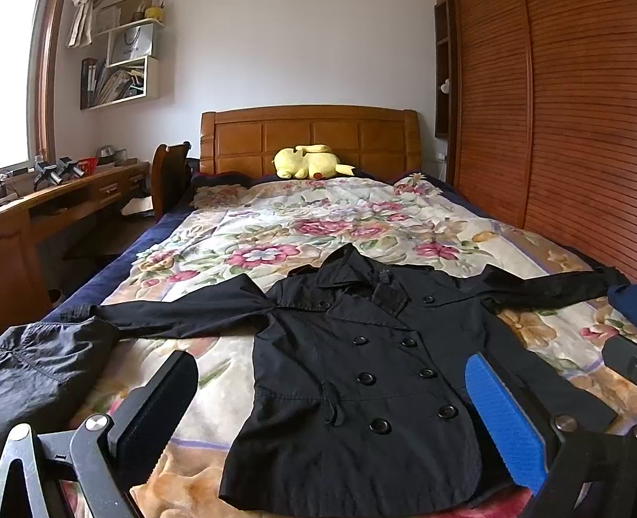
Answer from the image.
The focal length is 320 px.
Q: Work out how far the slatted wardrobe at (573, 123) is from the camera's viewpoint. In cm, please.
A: 76.2 cm.
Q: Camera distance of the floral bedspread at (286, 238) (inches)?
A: 40.8 in.
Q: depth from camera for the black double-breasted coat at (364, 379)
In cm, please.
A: 42.0 cm.
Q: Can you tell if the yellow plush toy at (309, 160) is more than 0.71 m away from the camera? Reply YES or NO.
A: YES.
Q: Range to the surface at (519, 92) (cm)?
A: 102.3 cm.
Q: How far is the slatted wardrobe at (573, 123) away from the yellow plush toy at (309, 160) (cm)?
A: 135.7 cm.
